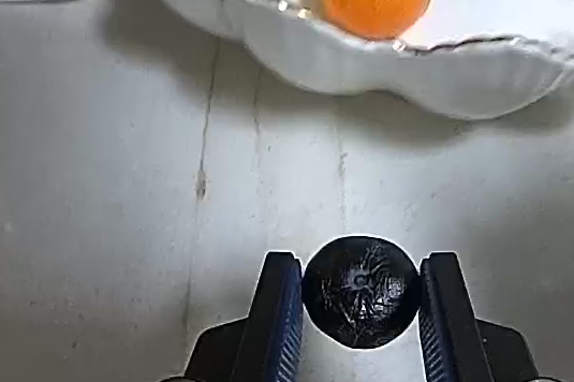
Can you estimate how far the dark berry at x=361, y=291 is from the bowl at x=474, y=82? 8.6 cm.
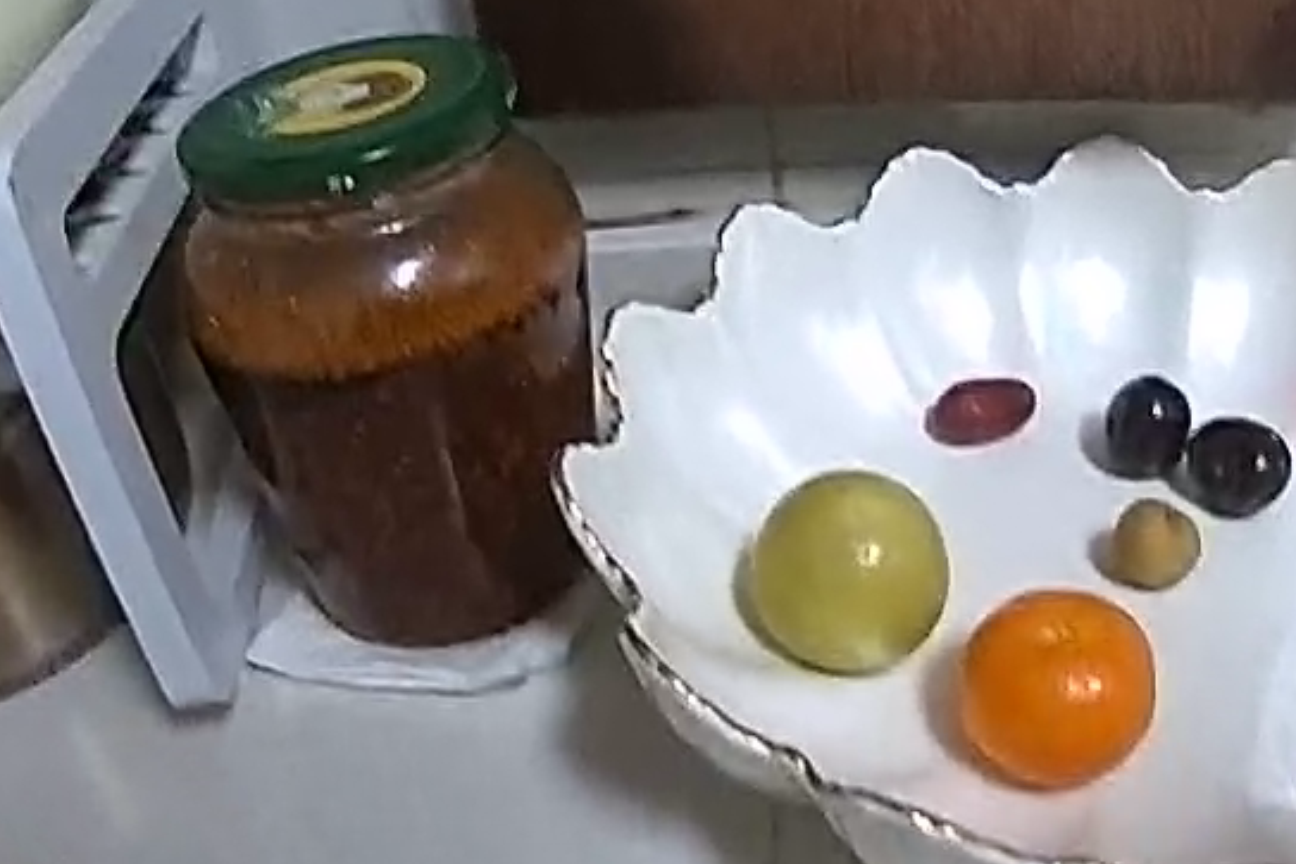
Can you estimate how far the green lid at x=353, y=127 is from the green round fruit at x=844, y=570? 15.2 cm.
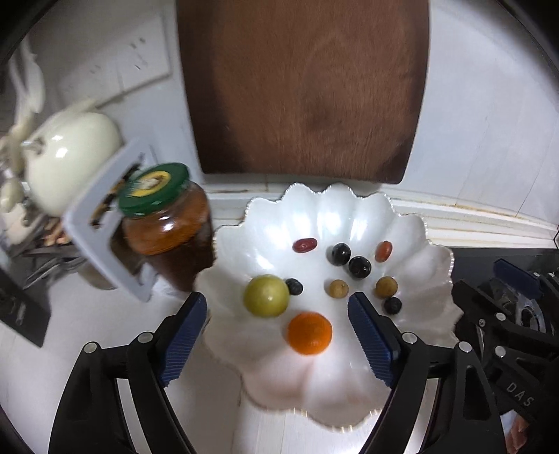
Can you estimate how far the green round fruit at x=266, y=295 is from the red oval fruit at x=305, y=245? 9.9 cm.
